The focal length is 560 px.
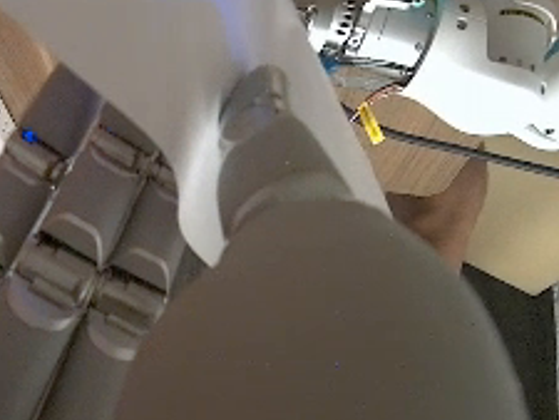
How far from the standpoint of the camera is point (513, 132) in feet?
1.67

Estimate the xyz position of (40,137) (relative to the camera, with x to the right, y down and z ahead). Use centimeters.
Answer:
(-4.9, -1.4, 11.1)

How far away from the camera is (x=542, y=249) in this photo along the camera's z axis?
1956 millimetres

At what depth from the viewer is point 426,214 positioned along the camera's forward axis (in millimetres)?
1175

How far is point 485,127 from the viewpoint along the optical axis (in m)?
0.50

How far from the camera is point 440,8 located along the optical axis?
463 millimetres

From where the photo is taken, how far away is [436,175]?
850mm

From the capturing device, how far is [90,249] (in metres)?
0.10

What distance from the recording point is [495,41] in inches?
18.84

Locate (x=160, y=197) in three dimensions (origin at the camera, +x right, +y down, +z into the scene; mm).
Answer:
(-26, -3, 119)

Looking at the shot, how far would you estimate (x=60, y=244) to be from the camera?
0.10 meters
